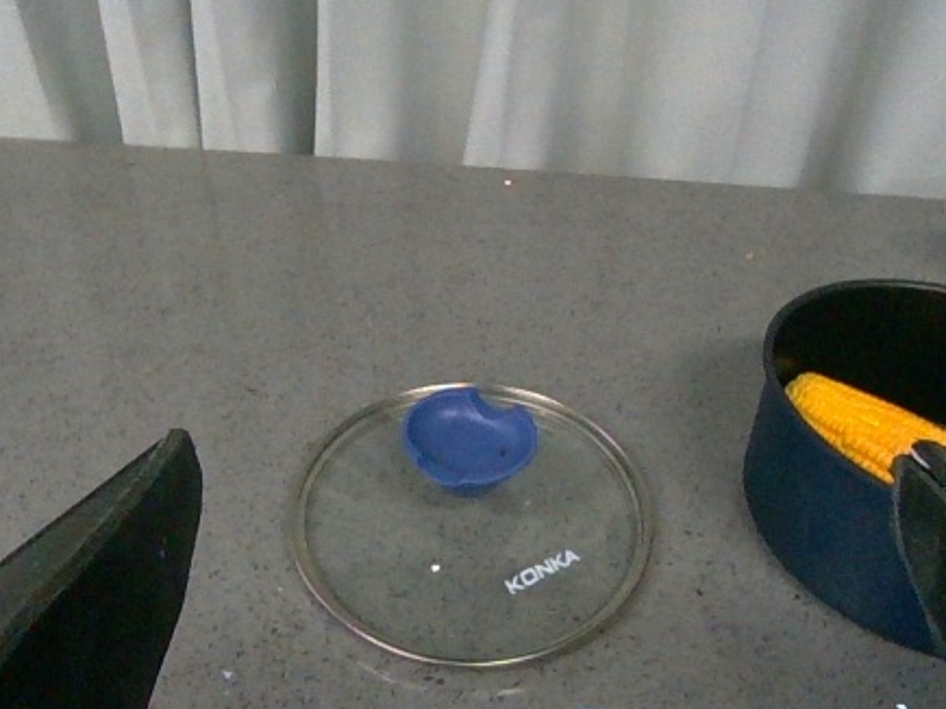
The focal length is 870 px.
How far in front of the tool tip does the lid sit along the gripper's pointing direction, ignoring sideways offset?
roughly 21.9 cm
on the wrist cam picture how far up or down is the lid from where the fingers aim
23.0 cm down
Determine the left-right offset of the lid from the fingertips.
0.2 cm to the left
